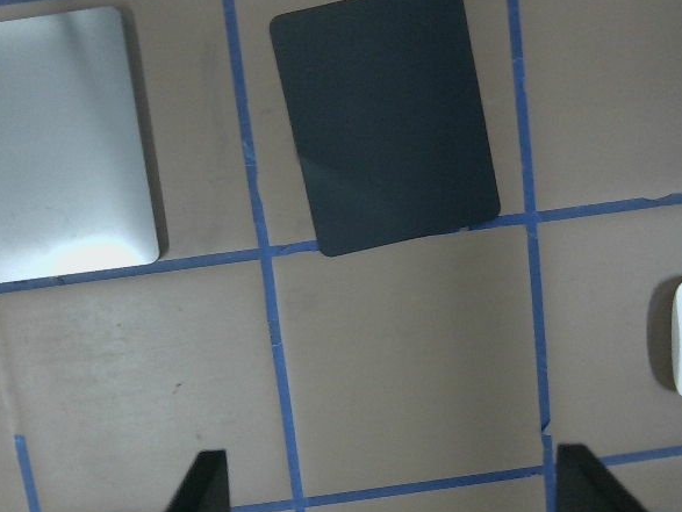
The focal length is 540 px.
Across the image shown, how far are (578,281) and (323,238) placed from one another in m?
0.23

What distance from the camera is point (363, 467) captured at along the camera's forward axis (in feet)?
1.66

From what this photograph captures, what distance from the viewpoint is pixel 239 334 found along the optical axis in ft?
1.61

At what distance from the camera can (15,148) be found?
464mm

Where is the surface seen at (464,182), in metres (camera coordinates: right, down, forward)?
(0.108, -0.064, 0.475)

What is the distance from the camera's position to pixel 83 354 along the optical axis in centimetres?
49.1

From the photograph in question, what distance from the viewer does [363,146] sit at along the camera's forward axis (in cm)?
47.0

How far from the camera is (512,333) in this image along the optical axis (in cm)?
49.3

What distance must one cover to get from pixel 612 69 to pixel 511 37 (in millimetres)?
93

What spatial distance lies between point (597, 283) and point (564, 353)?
0.07m

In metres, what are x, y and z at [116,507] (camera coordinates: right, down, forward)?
(-0.212, 0.238, 0.509)

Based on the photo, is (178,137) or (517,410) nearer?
(178,137)

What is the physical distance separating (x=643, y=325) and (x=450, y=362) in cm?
18.1

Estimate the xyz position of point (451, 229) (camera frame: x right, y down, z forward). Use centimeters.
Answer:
(9.8, -2.4, 48.0)

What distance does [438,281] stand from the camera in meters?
0.49

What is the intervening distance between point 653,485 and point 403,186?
1.239ft

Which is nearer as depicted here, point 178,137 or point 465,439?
point 178,137

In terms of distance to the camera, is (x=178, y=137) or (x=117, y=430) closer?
(x=178, y=137)

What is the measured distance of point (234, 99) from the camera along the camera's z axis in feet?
1.53

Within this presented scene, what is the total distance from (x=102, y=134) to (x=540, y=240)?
0.39 metres

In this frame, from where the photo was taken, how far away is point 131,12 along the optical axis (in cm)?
45.7
